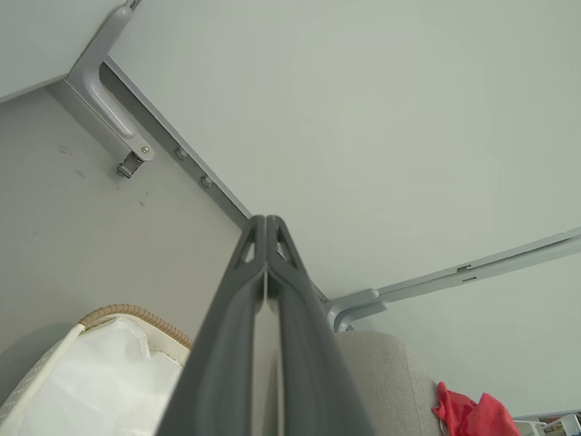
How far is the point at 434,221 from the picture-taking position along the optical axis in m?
0.750

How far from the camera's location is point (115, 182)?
566mm

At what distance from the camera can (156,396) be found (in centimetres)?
43.3

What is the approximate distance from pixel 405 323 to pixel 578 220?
53.4 centimetres

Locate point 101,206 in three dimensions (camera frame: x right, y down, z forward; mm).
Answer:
(-356, -22, 520)

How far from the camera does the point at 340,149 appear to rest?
2.143 feet

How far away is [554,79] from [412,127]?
0.227 m

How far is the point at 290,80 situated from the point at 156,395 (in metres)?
0.593

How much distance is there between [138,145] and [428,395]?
2.434 ft

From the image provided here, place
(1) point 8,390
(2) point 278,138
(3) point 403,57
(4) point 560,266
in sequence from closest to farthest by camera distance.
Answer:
(1) point 8,390
(3) point 403,57
(2) point 278,138
(4) point 560,266

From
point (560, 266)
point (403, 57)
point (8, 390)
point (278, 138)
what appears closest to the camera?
point (8, 390)

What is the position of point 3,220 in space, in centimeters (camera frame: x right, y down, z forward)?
(-41.9, 0.5, 37.8)

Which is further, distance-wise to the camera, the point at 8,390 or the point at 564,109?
the point at 564,109

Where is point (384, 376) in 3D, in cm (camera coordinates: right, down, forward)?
(18.0, 30.4, 59.5)

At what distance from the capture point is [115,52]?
0.558 m

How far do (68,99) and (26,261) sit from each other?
1.131 feet

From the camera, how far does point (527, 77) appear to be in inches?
20.37

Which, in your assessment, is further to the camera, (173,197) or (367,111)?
(173,197)

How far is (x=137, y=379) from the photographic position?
16.14 inches

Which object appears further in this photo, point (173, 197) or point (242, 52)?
point (173, 197)

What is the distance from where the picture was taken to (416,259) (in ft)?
2.737

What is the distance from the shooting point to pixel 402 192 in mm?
707

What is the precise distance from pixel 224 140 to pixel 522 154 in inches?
23.94
